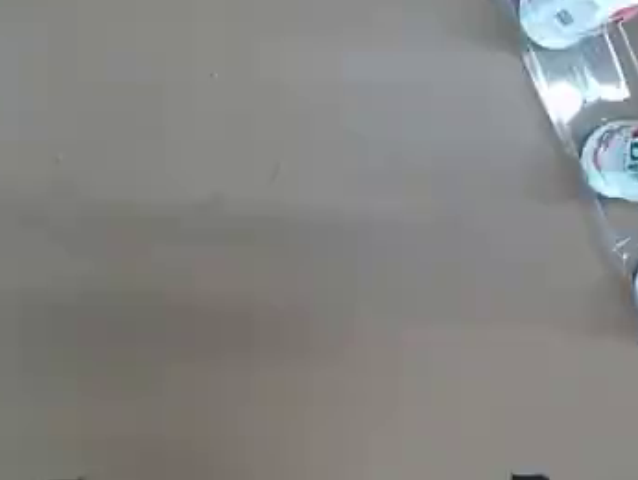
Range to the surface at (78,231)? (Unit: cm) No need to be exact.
64 centimeters
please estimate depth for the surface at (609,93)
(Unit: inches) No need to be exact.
24 inches
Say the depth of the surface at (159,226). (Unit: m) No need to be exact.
0.64 meters
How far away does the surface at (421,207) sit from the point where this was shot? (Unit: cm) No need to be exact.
63 centimeters
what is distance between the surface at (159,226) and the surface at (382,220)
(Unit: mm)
198 millimeters
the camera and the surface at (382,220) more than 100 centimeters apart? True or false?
false
